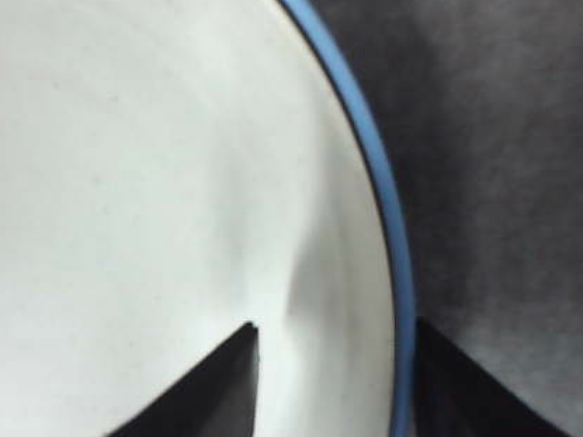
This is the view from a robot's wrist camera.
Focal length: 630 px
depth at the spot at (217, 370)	10 centimeters
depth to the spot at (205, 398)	9 centimeters
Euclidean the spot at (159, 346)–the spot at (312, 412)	4 centimeters
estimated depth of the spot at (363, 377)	13 centimeters
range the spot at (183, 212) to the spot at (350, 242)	4 centimeters
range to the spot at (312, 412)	14 centimeters
